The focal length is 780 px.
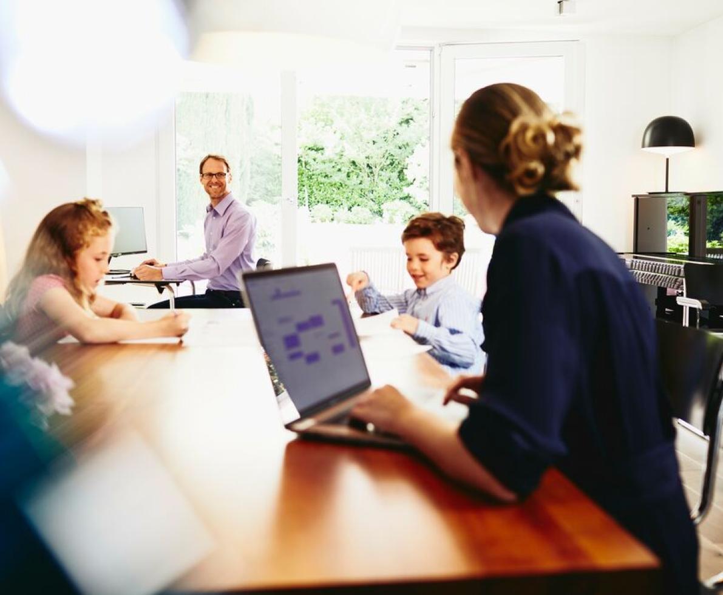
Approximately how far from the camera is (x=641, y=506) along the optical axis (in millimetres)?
1034

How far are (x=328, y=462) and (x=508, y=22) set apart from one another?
5740 millimetres

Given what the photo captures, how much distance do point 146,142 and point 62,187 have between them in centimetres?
174

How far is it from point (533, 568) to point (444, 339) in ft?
5.02

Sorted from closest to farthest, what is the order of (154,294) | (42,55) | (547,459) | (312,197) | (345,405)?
(547,459) → (345,405) → (42,55) → (154,294) → (312,197)

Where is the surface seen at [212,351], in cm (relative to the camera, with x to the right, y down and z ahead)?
(-41, 15, 214)

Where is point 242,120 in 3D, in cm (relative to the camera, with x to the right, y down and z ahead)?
(-96, -143, 630)

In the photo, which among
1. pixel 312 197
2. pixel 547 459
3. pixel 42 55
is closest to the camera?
pixel 547 459

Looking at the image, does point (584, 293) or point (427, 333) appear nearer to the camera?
point (584, 293)

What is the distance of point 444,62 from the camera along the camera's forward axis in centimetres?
630

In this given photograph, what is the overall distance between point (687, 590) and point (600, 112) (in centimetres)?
592

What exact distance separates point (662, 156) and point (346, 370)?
18.9 ft

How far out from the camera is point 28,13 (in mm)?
3883

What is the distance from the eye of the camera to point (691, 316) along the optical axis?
4941mm

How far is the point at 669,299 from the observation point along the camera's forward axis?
17.8 feet

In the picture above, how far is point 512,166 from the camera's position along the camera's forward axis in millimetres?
1107

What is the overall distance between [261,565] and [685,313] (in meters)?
4.53

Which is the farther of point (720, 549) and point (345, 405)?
point (720, 549)

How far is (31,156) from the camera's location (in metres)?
4.20

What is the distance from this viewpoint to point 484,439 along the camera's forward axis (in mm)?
958

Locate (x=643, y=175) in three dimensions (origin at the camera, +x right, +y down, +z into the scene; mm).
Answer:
(2355, -1015, 6520)

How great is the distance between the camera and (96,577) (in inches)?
30.8
